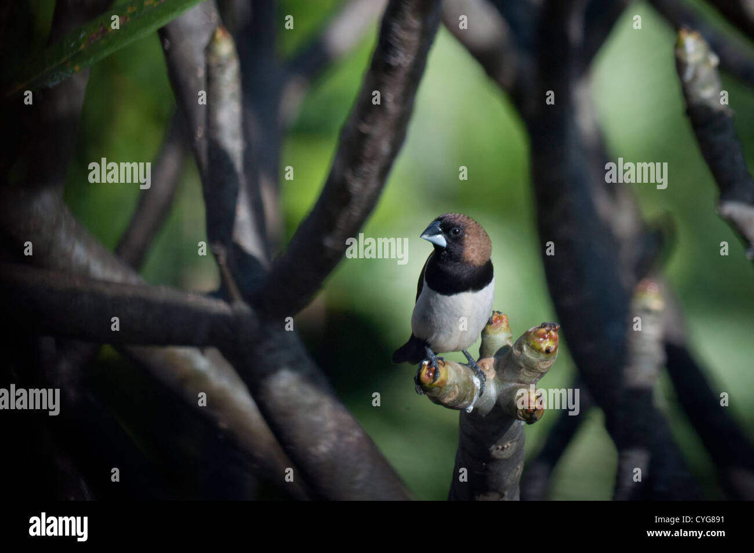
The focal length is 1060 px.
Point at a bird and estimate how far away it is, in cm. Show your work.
Pixel: (452, 293)
Edge pixels: (420, 393), (467, 216)
Span in pixels = √((467 - 420)² + (393 - 216)²) = 183 px
Actual span ≈ 9.8 cm
Distance from the camera = focal length · actual span / span in pixels = 1060 · 9.8 / 183 = 56.8 cm
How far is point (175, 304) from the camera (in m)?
0.631
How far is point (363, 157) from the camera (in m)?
0.541
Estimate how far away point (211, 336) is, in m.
0.638
